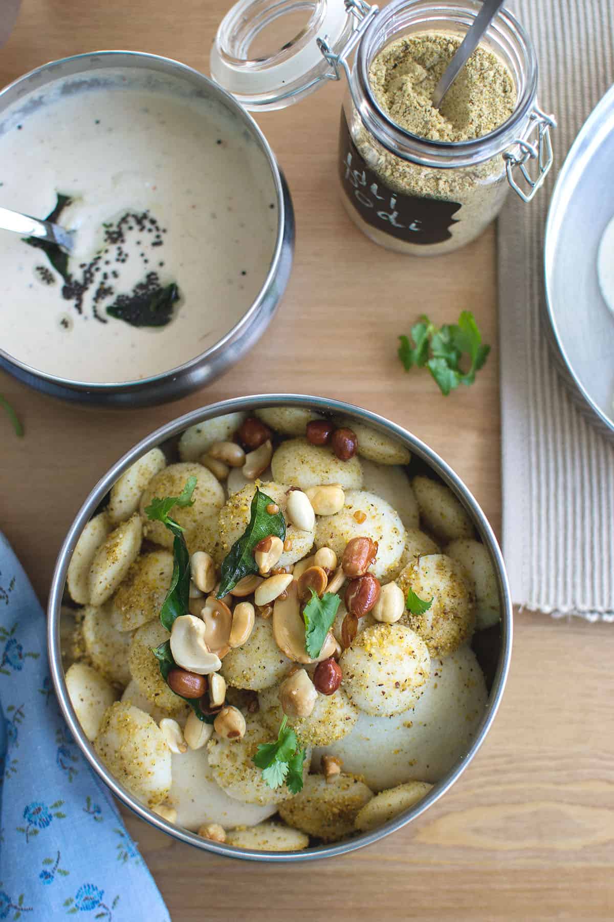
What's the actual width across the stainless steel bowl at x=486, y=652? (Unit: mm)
Approximately 183 mm
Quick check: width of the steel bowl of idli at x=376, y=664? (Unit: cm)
Approximately 19.0 cm
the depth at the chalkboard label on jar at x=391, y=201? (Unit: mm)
Approximately 461 mm
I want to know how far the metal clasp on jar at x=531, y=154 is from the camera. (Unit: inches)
Approximately 17.1 in
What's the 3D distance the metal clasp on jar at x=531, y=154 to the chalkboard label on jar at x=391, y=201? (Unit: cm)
Approximately 6.0 cm
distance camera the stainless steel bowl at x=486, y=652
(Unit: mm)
Approximately 468 mm
